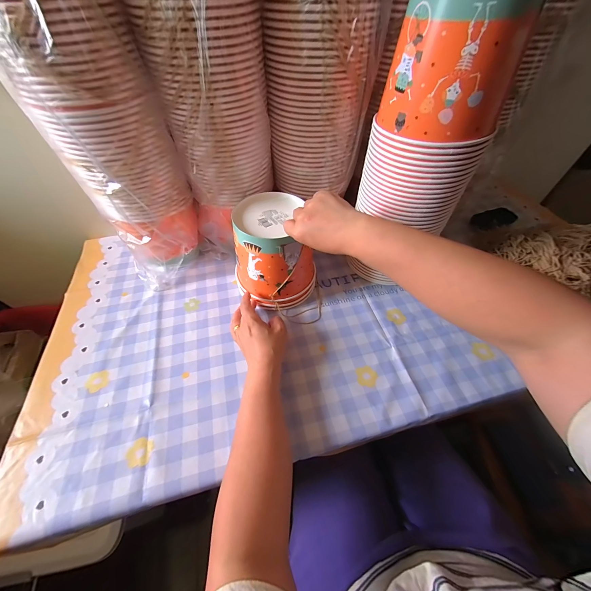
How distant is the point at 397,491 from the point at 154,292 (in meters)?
0.598

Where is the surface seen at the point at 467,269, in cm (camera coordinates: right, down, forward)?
(15.8, -2.4, 23.0)

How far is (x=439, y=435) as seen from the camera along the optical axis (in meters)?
0.508

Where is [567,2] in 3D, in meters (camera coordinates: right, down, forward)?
(0.383, -0.412, 0.353)

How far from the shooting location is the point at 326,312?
0.490 m

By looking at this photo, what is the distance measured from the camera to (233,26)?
29.8cm

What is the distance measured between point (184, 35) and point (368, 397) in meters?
0.532

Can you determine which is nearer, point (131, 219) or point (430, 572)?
point (430, 572)

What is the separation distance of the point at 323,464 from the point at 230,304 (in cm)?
34.6

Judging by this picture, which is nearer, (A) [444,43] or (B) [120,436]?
(A) [444,43]

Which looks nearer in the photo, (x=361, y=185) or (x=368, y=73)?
(x=368, y=73)

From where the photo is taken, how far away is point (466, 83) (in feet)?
0.900

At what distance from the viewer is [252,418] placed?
0.324 metres

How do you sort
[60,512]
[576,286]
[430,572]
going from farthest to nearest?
1. [576,286]
2. [60,512]
3. [430,572]

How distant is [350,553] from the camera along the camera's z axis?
1.194ft

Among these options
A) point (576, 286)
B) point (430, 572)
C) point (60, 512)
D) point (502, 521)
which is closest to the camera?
point (430, 572)

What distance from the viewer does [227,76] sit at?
0.324 m

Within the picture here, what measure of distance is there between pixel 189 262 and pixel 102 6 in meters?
0.387

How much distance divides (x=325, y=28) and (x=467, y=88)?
191 mm

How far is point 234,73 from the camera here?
1.067 feet

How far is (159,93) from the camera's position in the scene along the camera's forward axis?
1.190 ft

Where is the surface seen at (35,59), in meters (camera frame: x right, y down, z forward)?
(-0.281, -0.255, 0.271)

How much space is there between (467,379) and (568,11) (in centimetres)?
56.0
